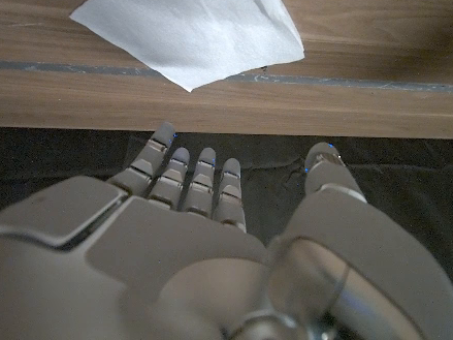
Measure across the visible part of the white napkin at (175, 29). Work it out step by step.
Actual size ≈ 17.7 cm
Endpoints: (90, 29), (295, 29)
Size in the image = 295 − 90 = 205 px
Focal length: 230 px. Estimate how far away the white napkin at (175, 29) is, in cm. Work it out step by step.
Depth = focal length × actual size ÷ size in the image = 230 × 17.7 ÷ 205 = 19.9 cm
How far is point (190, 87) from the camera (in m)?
0.306
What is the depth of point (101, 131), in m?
0.522
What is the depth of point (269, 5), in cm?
17.4
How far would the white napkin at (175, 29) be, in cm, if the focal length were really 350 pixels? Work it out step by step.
Depth = focal length × actual size ÷ size in the image = 350 × 17.7 ÷ 205 = 30.2 cm
